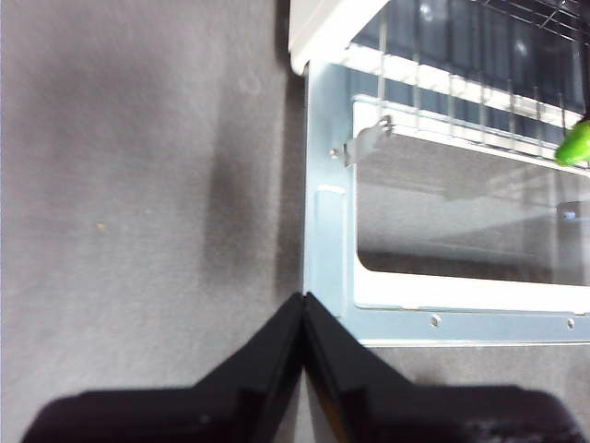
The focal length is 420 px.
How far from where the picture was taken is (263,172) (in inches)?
10.51

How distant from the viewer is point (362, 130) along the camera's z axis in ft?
0.76

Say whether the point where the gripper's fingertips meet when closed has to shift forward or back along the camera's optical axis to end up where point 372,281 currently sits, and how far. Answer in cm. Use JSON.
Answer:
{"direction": "forward", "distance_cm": 11.8}

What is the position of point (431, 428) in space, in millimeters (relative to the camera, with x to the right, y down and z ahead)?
(16, 25, 52)

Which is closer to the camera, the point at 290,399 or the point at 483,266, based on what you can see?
the point at 290,399

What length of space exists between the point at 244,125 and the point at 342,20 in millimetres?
92

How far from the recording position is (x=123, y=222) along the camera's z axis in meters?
0.23

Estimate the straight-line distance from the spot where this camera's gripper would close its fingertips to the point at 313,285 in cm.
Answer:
9.9

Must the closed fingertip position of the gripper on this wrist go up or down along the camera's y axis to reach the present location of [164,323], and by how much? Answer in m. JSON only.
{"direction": "down", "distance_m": 0.026}

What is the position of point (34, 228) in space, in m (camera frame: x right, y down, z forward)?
(-0.135, 0.003, 0.212)

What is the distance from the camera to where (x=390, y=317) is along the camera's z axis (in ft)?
0.79

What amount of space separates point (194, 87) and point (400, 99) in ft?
0.42

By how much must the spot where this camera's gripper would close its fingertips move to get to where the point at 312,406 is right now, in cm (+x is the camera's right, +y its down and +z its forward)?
(0.1, 1.8, -1.4)

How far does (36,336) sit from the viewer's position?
0.678 ft

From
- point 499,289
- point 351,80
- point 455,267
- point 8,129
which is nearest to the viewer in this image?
point 8,129

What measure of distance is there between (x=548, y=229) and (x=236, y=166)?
11.03 inches

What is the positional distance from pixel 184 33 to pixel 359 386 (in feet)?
0.81

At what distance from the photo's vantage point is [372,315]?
0.23 meters

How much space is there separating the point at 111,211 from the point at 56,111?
0.06m

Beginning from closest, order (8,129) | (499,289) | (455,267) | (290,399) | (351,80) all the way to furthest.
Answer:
1. (290,399)
2. (8,129)
3. (351,80)
4. (499,289)
5. (455,267)

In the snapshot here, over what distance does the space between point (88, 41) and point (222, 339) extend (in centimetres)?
18.4

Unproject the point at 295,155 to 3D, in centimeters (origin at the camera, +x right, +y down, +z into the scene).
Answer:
(-0.5, -4.4, 27.8)

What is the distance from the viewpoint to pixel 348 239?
0.23 m

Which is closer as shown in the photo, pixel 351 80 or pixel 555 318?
pixel 351 80

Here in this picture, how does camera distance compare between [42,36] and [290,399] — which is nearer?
[290,399]

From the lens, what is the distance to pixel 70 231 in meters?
0.22

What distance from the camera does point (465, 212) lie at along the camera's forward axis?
1.085ft
